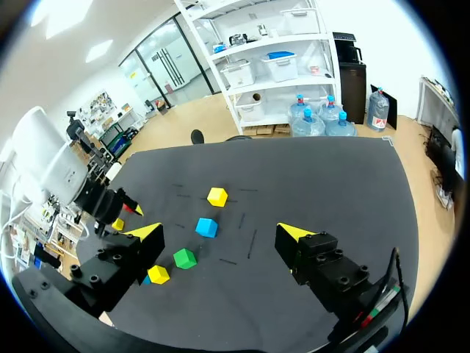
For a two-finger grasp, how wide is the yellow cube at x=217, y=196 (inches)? 1.5in.
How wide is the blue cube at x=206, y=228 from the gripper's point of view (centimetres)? 3.9cm.
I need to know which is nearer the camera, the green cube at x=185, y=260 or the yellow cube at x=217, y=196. The green cube.
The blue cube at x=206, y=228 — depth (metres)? 0.282m.
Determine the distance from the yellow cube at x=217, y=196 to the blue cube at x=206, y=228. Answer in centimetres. 7.4cm.
